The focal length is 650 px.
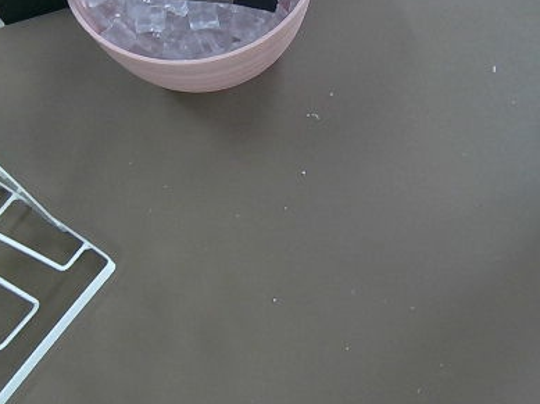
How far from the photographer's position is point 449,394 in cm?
44.8

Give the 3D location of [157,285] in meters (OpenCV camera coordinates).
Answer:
(-0.086, 0.064, 0.502)

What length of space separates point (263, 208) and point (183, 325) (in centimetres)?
11.0

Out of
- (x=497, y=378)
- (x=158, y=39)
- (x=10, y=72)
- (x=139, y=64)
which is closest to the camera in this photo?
(x=497, y=378)

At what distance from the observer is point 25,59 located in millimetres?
601

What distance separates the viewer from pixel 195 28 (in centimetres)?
53.3

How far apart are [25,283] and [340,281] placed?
242 mm

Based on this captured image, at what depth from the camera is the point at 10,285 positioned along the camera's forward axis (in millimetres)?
500

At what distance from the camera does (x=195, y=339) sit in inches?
18.95

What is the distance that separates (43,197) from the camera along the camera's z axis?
21.32 inches

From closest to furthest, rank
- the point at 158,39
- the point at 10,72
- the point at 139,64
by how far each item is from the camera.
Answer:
1. the point at 139,64
2. the point at 158,39
3. the point at 10,72

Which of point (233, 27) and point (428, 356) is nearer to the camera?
point (428, 356)

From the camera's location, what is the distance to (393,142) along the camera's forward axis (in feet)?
1.760

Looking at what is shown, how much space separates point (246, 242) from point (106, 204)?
119 mm

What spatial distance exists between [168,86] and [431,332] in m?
0.282

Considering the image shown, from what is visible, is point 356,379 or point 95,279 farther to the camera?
point 95,279

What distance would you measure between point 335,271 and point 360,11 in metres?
0.252

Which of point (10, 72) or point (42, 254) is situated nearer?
point (42, 254)

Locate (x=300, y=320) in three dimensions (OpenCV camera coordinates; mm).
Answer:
(23, 88, 480)

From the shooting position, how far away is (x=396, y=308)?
0.478 m

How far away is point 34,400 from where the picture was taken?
1.551 feet

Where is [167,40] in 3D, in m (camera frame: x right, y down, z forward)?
(-0.081, -0.128, 0.528)

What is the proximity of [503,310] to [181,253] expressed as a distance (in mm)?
250
